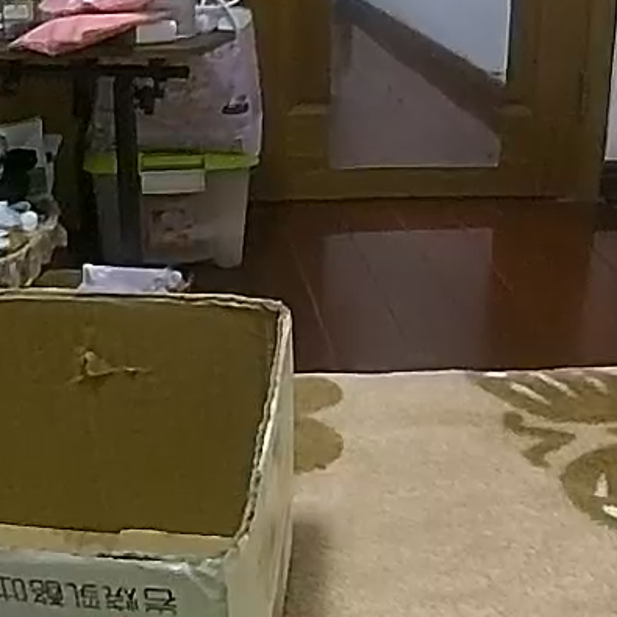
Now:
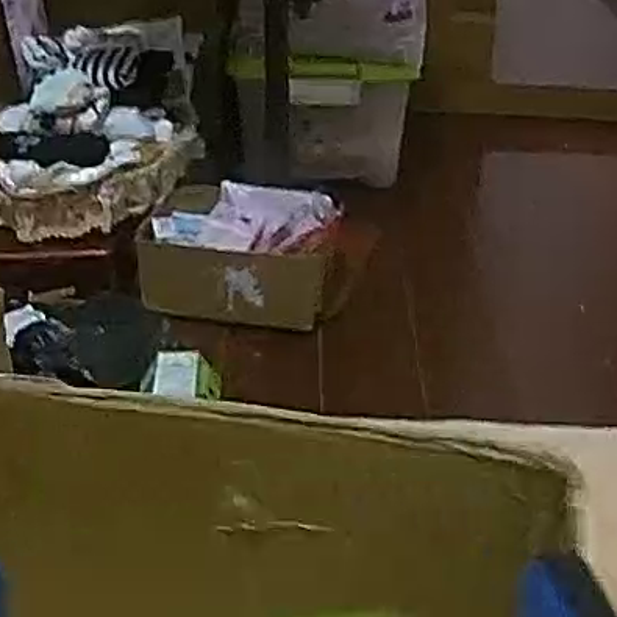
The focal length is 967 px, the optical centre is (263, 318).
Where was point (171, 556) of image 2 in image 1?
[42, 405]
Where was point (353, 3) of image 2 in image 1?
[194, 99]
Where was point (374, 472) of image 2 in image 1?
[161, 323]
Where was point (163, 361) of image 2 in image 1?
hidden
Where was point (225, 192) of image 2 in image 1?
[86, 273]
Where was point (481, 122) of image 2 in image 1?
[322, 206]
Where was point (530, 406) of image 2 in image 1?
hidden
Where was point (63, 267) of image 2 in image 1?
out of view
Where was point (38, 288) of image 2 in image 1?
out of view
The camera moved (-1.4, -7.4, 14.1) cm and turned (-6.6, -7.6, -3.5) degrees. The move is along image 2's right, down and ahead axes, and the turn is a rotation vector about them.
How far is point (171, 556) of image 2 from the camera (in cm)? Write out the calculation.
In image 1: (42, 405)
Lens distortion: too large to triangulate
Estimated depth ≈ 23.9 cm
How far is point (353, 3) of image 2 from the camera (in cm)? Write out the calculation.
In image 1: (194, 99)
Lens distortion: too large to triangulate
Estimated depth ≈ 136.3 cm
